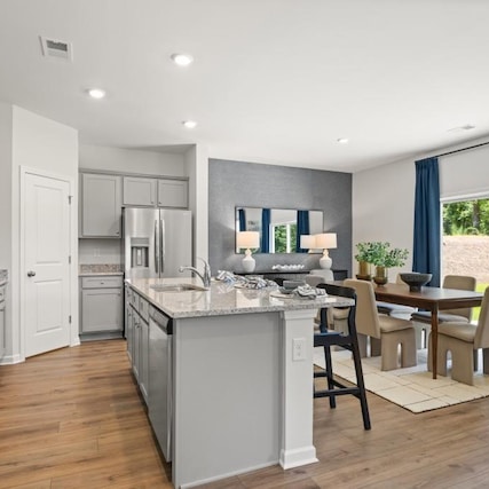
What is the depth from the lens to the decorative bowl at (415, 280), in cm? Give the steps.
Edges: (399, 277), (432, 277)
Actual size across the view ≈ 35.6 cm
Size in pixels = 432 − 399 = 33 px
Focal length ≈ 390 px
Depth = focal length × actual size / size in pixels = 390 × 35.6 / 33 = 420.7 cm
